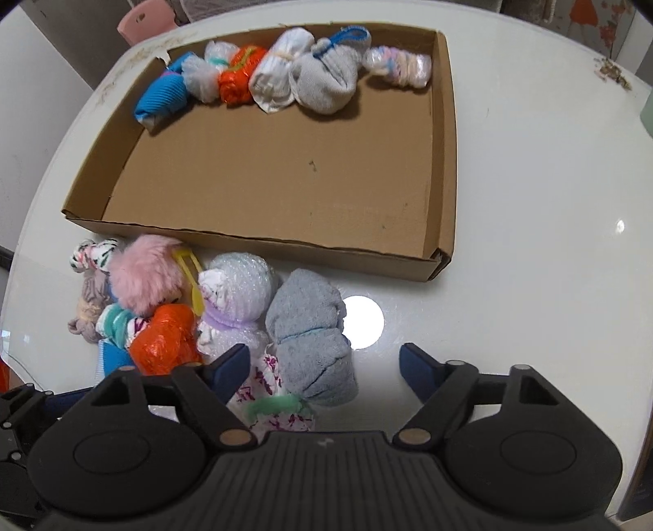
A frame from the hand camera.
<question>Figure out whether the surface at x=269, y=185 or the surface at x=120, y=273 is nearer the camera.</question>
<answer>the surface at x=120, y=273</answer>
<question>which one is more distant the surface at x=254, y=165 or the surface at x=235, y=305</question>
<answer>the surface at x=254, y=165</answer>
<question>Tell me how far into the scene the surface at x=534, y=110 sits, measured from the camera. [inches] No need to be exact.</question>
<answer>7 in</answer>
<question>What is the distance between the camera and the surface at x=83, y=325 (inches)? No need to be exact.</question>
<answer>7 in</answer>
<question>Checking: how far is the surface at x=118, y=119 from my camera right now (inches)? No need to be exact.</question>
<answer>8 in</answer>
